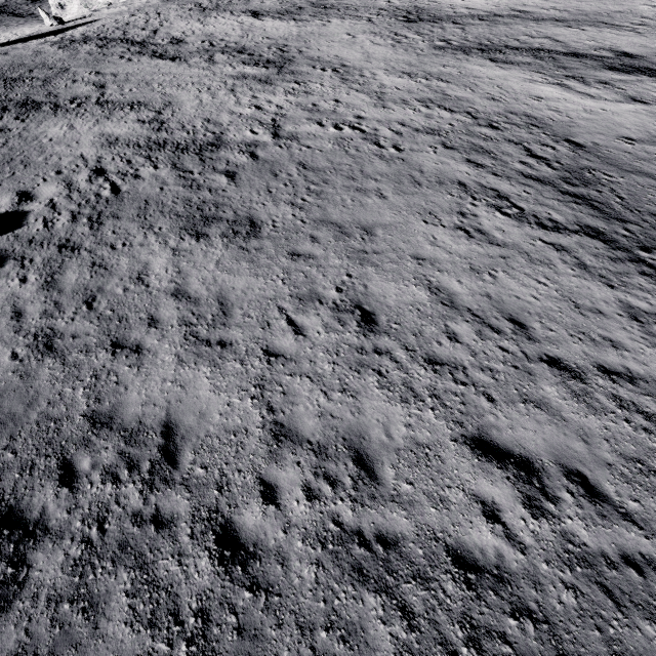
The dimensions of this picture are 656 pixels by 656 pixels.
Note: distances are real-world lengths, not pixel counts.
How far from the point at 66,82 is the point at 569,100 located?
112 feet

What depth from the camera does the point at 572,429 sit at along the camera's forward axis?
6.98 m

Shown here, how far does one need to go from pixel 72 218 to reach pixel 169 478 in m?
11.7

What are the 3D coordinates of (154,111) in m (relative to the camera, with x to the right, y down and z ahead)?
(-10.64, -13.28, 20.09)

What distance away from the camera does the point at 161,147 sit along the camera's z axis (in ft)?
55.0

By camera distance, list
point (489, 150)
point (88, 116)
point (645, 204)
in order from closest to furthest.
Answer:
point (645, 204)
point (489, 150)
point (88, 116)

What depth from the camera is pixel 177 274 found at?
10570mm

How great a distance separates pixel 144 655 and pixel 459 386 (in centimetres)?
734

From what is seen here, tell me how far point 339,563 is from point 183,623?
2.54 metres

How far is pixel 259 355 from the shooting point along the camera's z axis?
8445 mm

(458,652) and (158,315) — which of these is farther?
(158,315)

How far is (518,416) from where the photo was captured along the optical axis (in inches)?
284

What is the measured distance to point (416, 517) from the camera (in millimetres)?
6000

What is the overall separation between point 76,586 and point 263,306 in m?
6.80

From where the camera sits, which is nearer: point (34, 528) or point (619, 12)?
point (34, 528)

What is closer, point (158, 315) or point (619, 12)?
point (158, 315)

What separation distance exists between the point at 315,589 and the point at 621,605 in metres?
4.78

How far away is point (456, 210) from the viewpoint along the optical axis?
12.6 meters

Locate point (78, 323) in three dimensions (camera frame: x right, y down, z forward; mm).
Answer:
(-7062, -131, 9281)

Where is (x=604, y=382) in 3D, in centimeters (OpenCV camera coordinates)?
(649, 129, 771)

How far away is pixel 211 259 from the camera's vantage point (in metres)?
11.0

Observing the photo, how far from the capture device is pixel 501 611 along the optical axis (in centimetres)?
508

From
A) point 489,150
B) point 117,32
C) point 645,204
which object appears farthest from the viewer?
point 117,32
